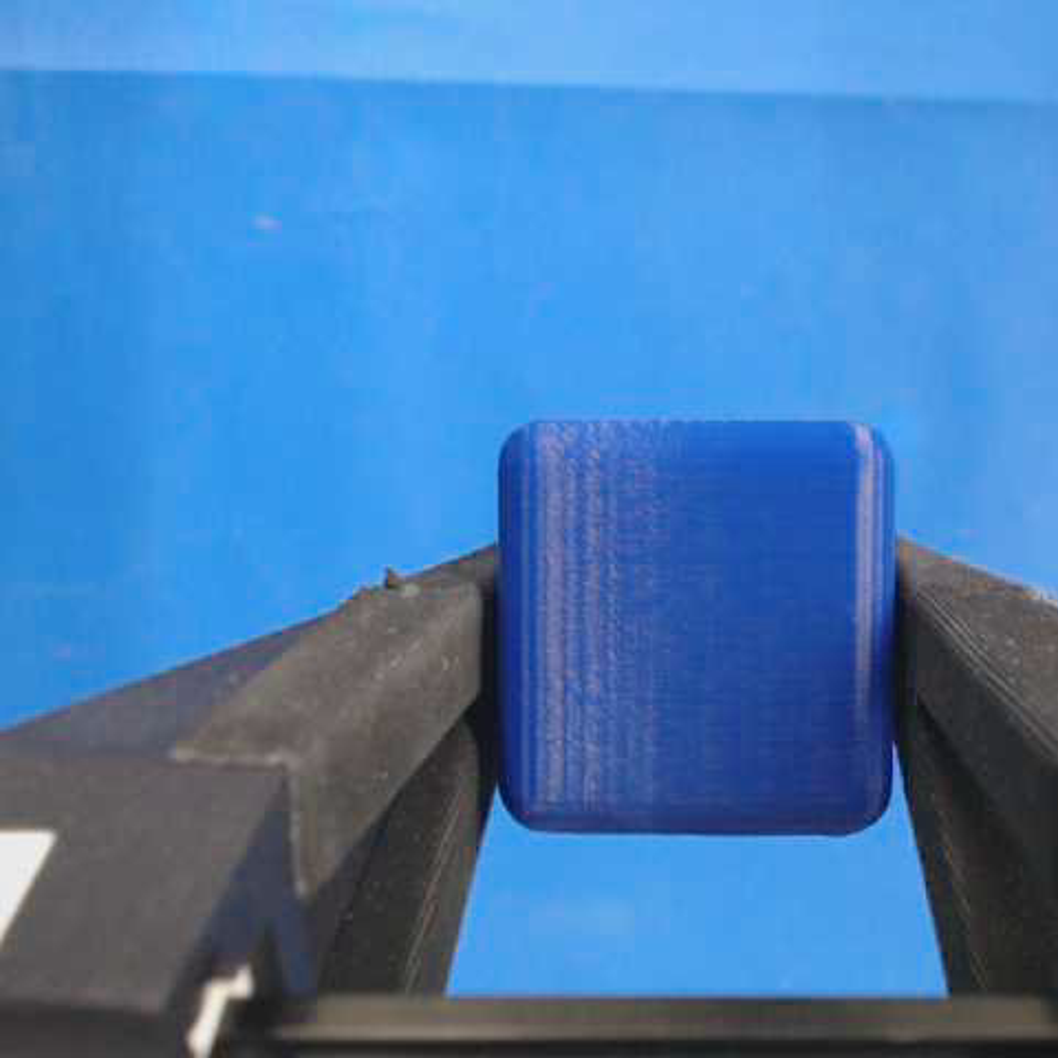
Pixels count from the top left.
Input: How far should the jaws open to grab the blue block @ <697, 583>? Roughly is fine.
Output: about 4 cm
